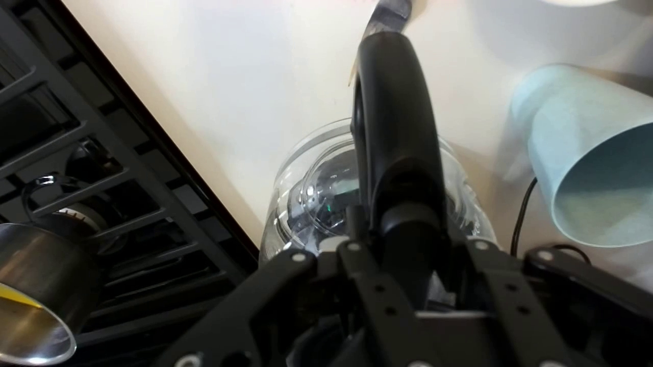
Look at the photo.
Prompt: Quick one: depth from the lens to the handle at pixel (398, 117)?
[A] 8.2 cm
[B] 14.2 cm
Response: [B] 14.2 cm

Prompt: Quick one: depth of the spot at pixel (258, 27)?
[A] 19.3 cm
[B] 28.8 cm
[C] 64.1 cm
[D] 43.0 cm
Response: [B] 28.8 cm

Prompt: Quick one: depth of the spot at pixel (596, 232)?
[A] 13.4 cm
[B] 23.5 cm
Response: [B] 23.5 cm

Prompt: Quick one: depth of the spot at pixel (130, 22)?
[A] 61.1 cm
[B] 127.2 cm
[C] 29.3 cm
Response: [C] 29.3 cm

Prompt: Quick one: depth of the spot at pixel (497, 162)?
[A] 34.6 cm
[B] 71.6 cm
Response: [A] 34.6 cm

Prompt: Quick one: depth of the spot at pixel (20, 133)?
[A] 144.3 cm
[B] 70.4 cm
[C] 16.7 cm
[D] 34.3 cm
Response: [D] 34.3 cm

